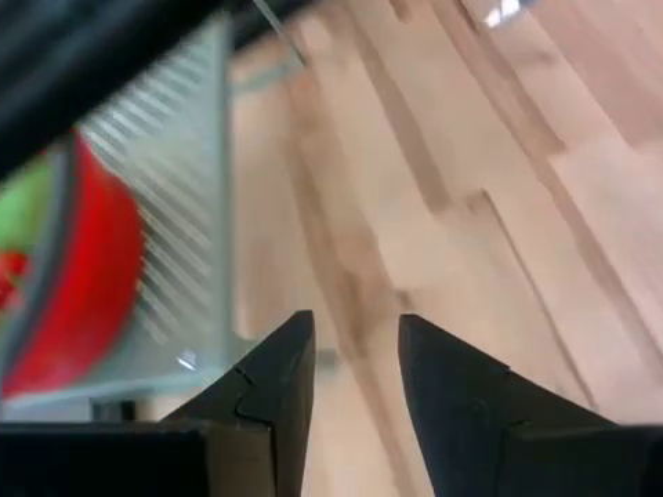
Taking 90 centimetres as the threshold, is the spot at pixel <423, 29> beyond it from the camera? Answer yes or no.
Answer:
No.
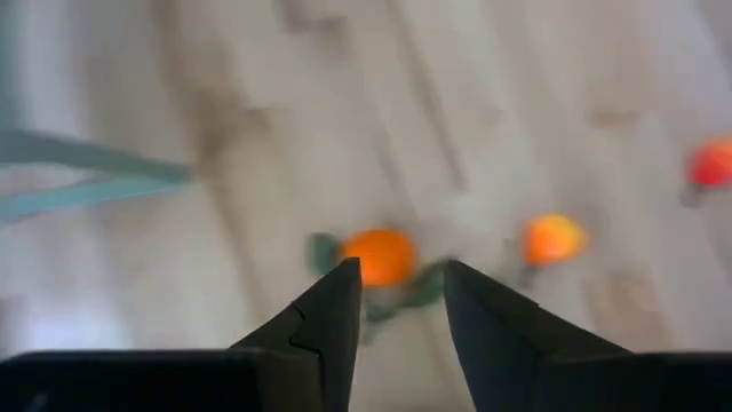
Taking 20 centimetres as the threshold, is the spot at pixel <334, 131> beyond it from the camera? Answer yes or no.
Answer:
Yes.
